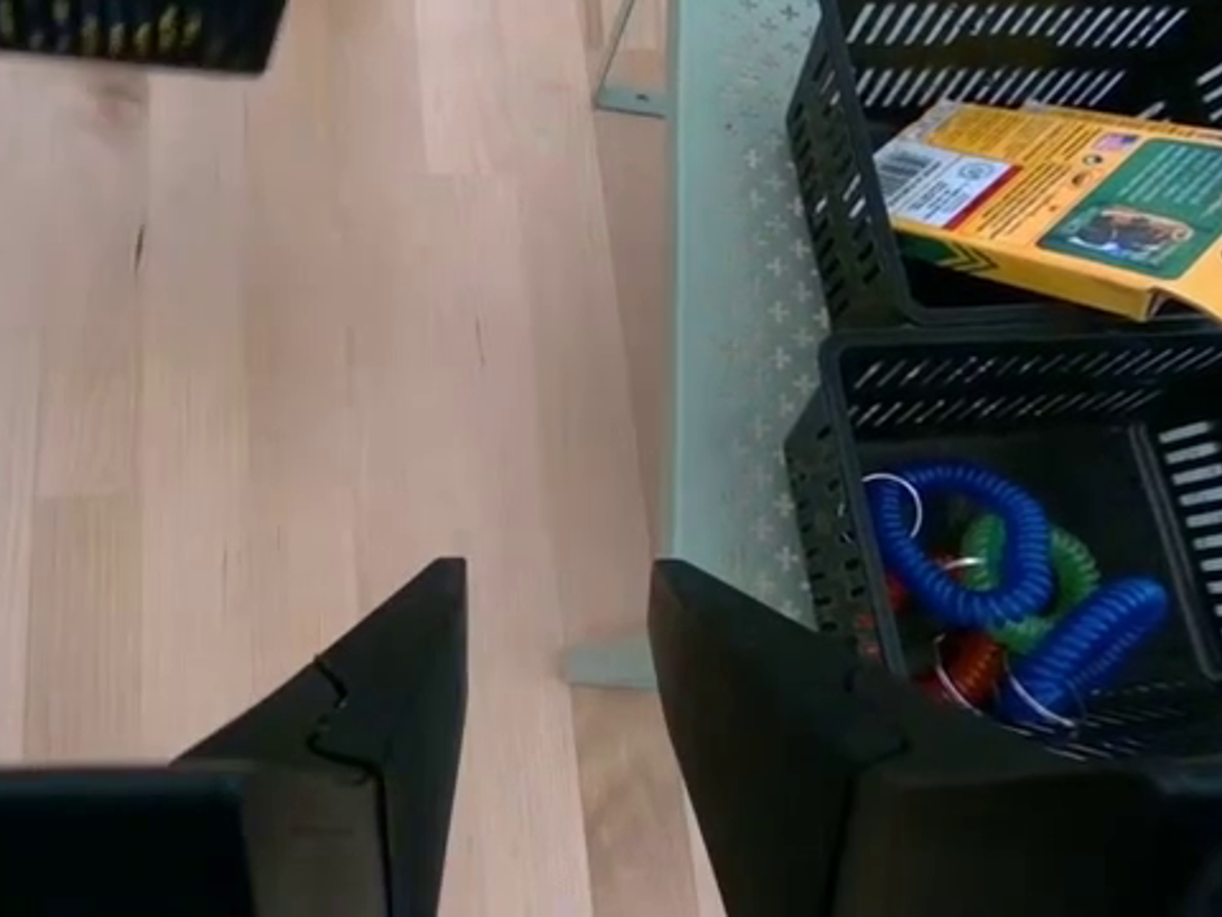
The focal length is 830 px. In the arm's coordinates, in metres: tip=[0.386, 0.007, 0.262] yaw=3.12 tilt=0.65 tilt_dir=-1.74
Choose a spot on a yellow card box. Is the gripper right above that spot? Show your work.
Yellow card box: pixel (1101, 215)
Where the gripper would land: (446, 670)
Offset right in the image ≈ 0.166 m
Offset up in the image ≈ 0.114 m
Image right, in the arm's axes = (cos(yaw), sin(yaw)) = (cos(3.12), sin(3.12)) = (-1.000, 0.022)
Image up, in the arm's axes = (-sin(yaw), cos(yaw)) = (-0.022, -1.000)
Move = offset right * image right + offset up * image up = 0.166 * (-1.000, 0.022) + 0.114 * (-0.022, -1.000) = (-0.169, -0.110) m
New position = tip + move = (0.386, 0.007) + (-0.169, -0.110) = (0.217, -0.103) m
Length of the move = sqrt((-0.169)^2 + (-0.110)^2) = 0.202 m
Lined up (within 0.02 m)? 0.202 >= 0.02, so no
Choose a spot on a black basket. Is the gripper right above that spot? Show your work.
Black basket: pixel (1187, 62)
Where the gripper would land: (446, 670)
Offset right in the image ≈ 0.238 m
Offset up in the image ≈ 0.193 m
Image right, in the arm's axes = (cos(yaw), sin(yaw)) = (cos(3.12), sin(3.12)) = (-1.000, 0.022)
Image up, in the arm's axes = (-sin(yaw), cos(yaw)) = (-0.022, -1.000)
Move = offset right * image right + offset up * image up = 0.238 * (-1.000, 0.022) + 0.193 * (-0.022, -1.000) = (-0.242, -0.188) m
New position = tip + move = (0.386, 0.007) + (-0.242, -0.188) = (0.144, -0.181) m
Length of the move = sqrt((-0.242)^2 + (-0.188)^2) = 0.306 m
Lined up (within 0.02 m)? 0.306 >= 0.02, so no
